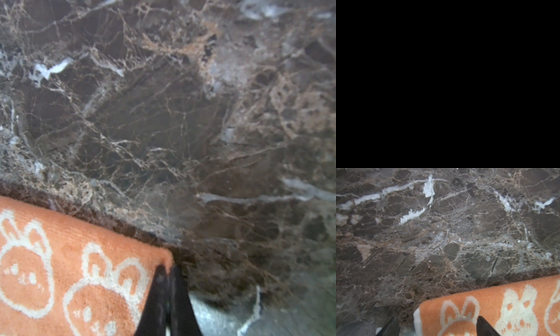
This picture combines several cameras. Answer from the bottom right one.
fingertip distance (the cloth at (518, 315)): 8.1 centimetres.
